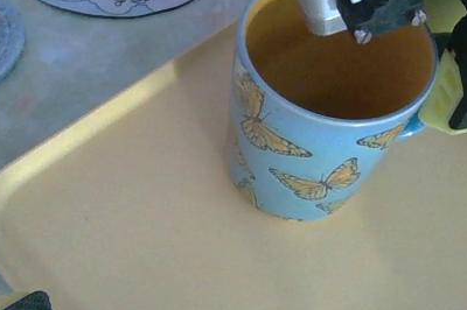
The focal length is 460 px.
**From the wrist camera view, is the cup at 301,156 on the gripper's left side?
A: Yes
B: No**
B

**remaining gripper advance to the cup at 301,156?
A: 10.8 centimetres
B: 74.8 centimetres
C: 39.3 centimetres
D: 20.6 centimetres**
A

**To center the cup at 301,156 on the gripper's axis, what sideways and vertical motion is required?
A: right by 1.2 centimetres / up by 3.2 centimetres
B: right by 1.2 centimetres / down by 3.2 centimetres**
B

